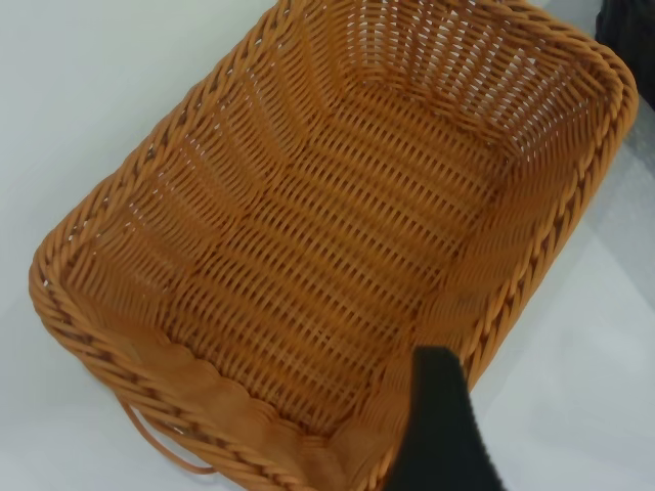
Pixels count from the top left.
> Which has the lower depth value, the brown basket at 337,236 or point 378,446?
Point 378,446.
